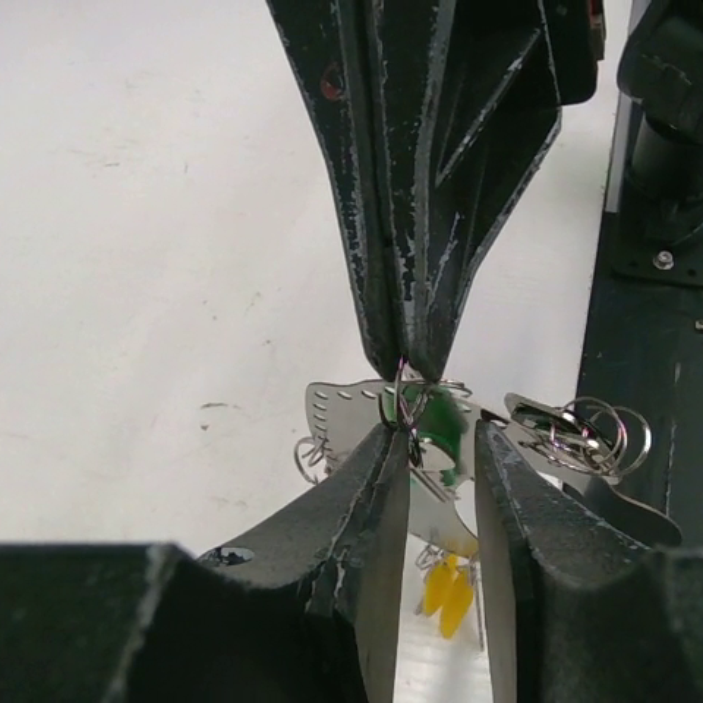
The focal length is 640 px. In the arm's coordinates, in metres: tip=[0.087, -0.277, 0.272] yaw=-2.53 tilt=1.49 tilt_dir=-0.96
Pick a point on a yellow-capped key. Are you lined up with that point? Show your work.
Yellow-capped key: pixel (457, 604)
Going straight down, the gripper lands at: (458, 641)
Error right in the picture ≈ 0.000 m
Error up in the picture ≈ 0.019 m
Picture right, in the arm's axes = (cos(yaw), sin(yaw)) = (cos(-2.53), sin(-2.53)) = (-0.819, -0.574)
Picture up, in the arm's axes = (-sin(yaw), cos(yaw)) = (0.574, -0.819)
Move = error right × picture right + error up × picture up = 0.000 × (-0.819, -0.574) + 0.019 × (0.574, -0.819) = (0.011, -0.016) m
New position = tip + move = (0.087, -0.277) + (0.011, -0.016) = (0.098, -0.293) m
Distance to move = √(0.011² + (-0.016)²) = 0.019 m
Lined up (within 0.02 m)? 0.019 < 0.02, so yes
